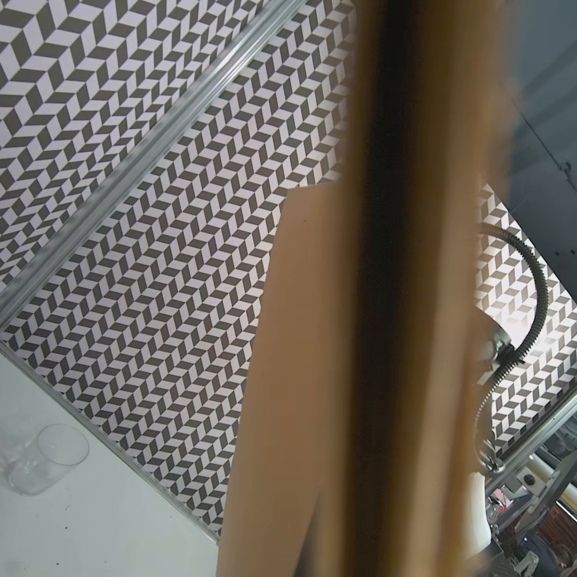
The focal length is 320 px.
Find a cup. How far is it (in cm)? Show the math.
Position in the image: (56, 451)
Edge pixels: (32, 442), (61, 478)
Size in the image = sqrt((61 - 32)^2 + (478 - 442)^2) = 46 px
Physical size ≈ 6.5 cm
Depth = focal length * physical size / size in the image = 320 * 6.5 / 46 = 45.2 cm
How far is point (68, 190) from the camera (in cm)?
55.9
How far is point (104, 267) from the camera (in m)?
0.653
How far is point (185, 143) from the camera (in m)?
0.636
